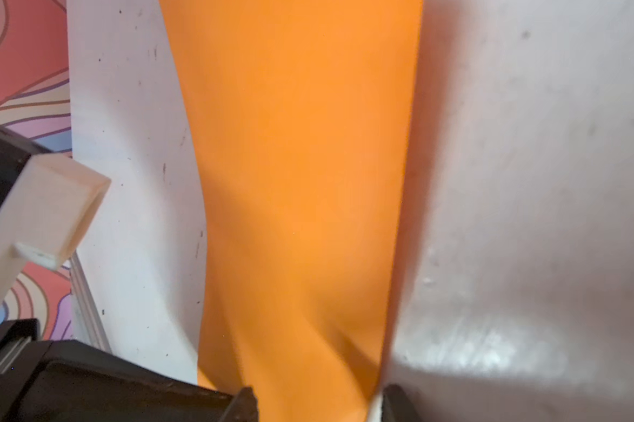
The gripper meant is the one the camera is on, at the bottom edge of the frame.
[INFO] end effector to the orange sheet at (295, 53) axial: 0.039m.
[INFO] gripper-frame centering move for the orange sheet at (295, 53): 0.009m to the left and 0.077m up.
